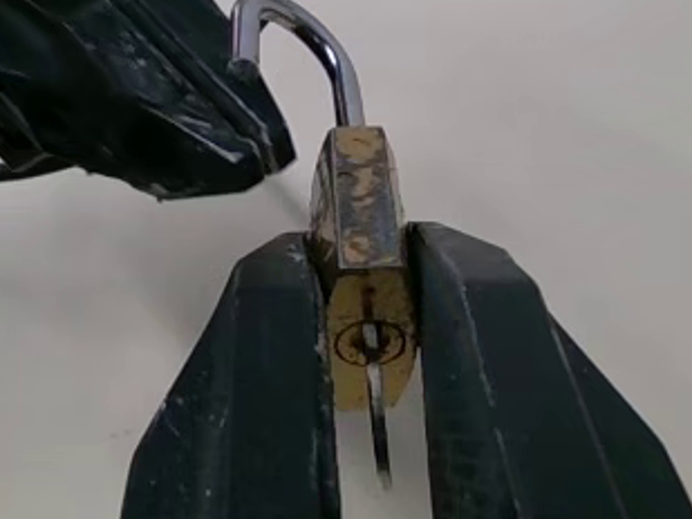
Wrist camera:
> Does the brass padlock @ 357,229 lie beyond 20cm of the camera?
no
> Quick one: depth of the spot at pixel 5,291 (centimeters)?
30.2cm
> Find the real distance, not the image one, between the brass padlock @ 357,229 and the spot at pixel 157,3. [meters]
0.061m
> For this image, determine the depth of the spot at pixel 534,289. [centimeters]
8.1cm
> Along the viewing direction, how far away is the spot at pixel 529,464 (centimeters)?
6.5cm
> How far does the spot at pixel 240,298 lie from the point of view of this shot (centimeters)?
8.1cm
